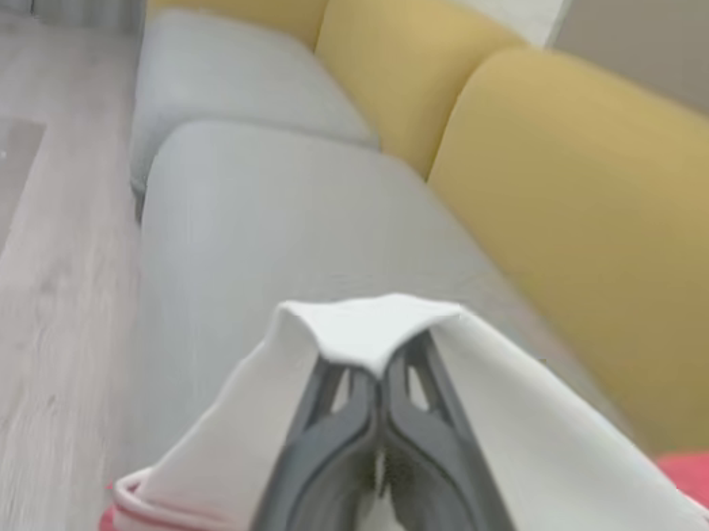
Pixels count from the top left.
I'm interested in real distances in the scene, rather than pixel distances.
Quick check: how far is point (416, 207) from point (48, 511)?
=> 771 mm.
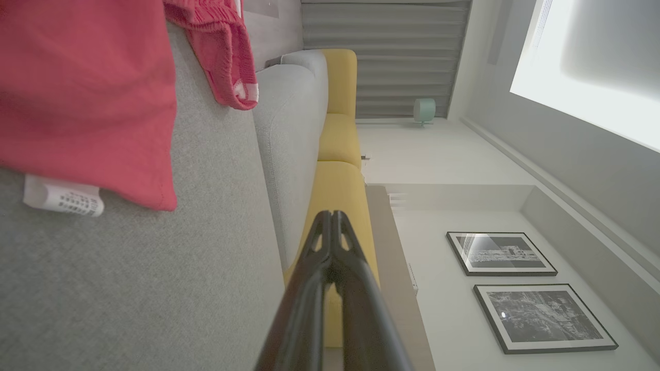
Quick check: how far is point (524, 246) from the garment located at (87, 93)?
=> 2392 mm.
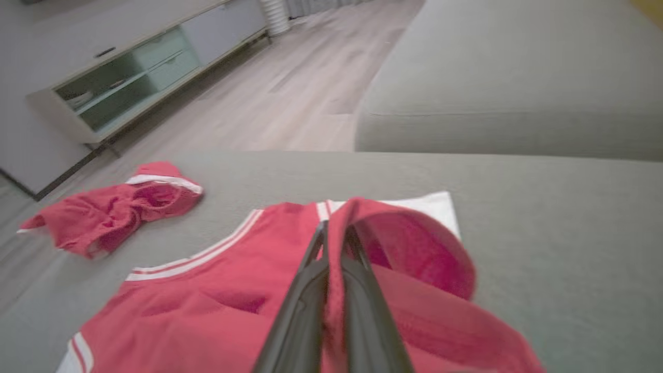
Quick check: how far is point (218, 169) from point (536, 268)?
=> 426 mm.
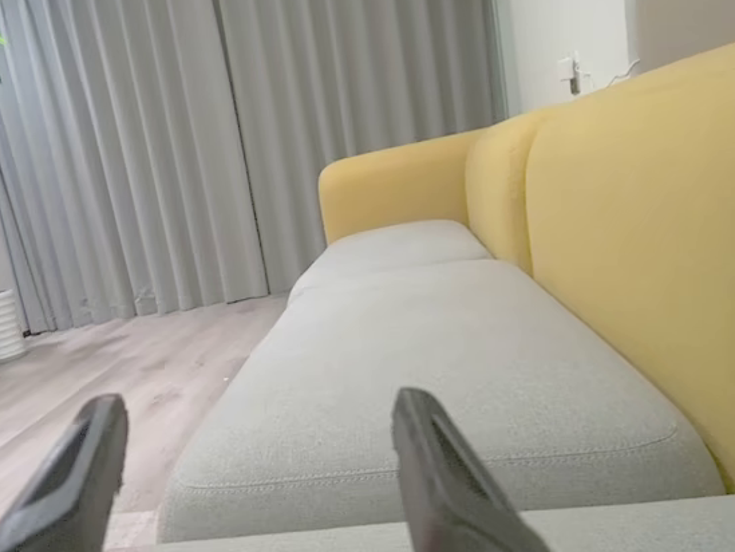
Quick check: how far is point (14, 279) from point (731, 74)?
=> 4026 mm.
